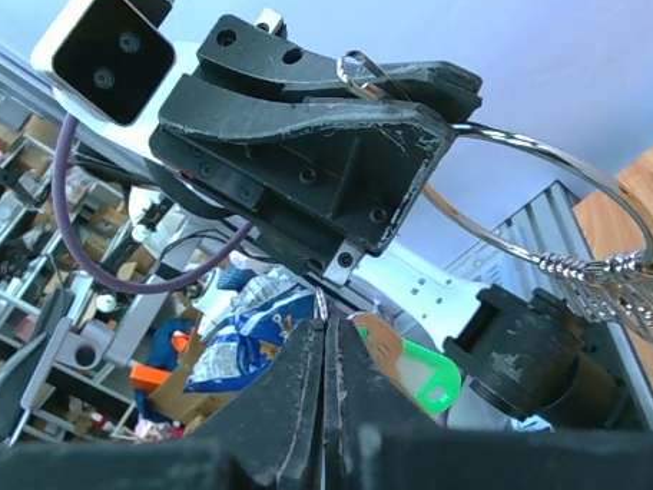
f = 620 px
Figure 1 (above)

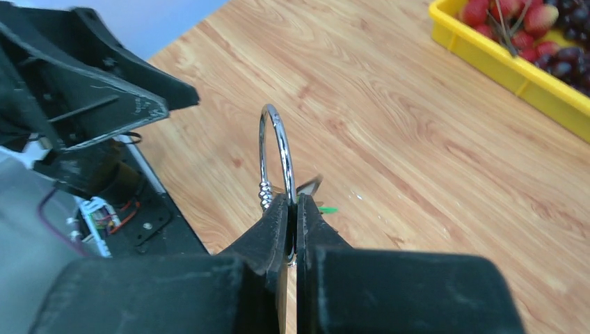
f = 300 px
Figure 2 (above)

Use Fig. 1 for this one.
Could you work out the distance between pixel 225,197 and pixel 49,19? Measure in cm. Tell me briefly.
Straight-line distance, pixel 225,197 to pixel 49,19: 54.2 cm.
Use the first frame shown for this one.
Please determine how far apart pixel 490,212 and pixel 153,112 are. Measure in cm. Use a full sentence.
Measured point to point, pixel 490,212 and pixel 153,112 are 58.4 cm apart.
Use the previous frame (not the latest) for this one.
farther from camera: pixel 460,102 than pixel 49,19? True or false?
false
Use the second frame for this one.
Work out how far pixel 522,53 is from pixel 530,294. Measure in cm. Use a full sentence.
Measured in 3D, the distance from pixel 522,53 to pixel 530,294 is 32.0 cm.
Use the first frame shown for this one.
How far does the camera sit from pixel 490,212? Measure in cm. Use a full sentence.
The camera is separated from pixel 490,212 by 77.2 cm.
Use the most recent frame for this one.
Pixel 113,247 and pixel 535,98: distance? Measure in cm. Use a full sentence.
From pixel 113,247 to pixel 535,98 it is 65.3 cm.
